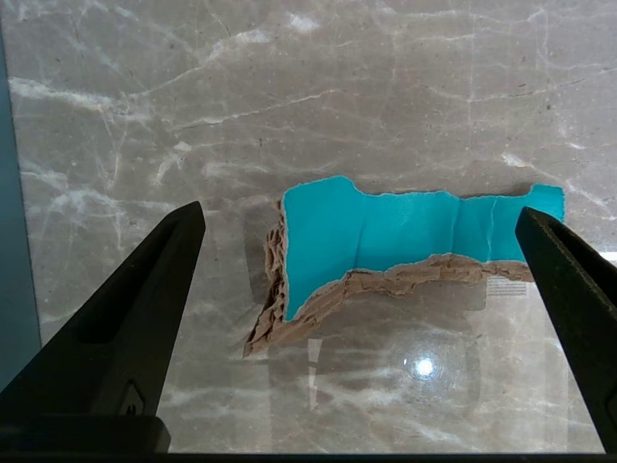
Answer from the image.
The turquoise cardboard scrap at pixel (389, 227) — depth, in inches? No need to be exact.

Looks like 6 in.

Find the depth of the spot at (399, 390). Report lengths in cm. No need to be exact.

Depth: 14 cm.

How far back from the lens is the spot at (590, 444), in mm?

That's 141 mm.

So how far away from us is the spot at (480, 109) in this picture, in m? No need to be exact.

Maybe 0.14 m.

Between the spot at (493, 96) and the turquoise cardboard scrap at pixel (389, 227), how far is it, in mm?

~58 mm

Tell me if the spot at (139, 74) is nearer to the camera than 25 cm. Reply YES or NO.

YES

